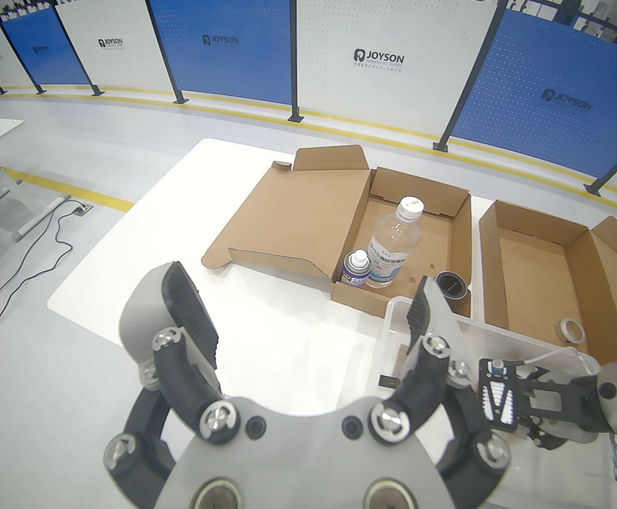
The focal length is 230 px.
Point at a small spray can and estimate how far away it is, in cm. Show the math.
Pixel: (356, 264)
Edges: (342, 264), (370, 270)
Apparent span = sqrt((370 - 342)^2 + (270 - 264)^2) = 29 px
Actual span: about 4.1 cm
Distance = focal length * actual span / apparent span = 230 * 4.1 / 29 = 32.5 cm
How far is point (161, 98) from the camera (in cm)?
268.8
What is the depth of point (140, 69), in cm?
254.2
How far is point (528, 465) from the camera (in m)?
0.282
